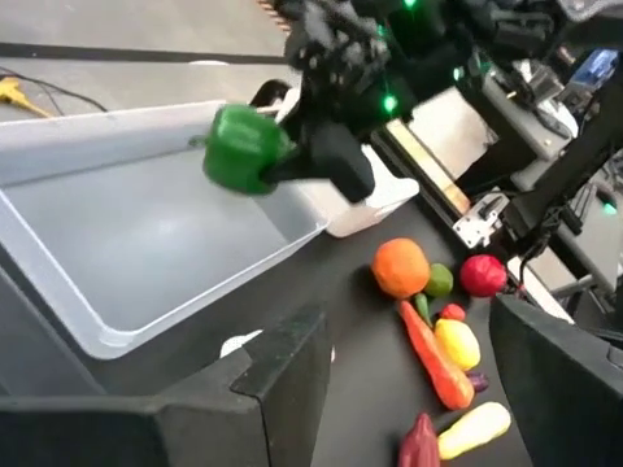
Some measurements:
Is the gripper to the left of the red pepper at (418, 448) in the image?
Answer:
yep
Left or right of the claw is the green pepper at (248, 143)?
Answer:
left
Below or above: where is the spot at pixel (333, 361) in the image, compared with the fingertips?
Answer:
below
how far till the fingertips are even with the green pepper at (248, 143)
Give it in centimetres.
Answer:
27.9 centimetres
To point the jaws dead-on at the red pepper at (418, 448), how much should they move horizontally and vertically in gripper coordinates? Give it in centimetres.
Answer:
3.2 centimetres right, 27.7 centimetres down
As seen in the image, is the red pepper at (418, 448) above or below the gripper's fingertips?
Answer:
below
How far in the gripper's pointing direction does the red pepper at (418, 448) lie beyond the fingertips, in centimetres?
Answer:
21.8 centimetres
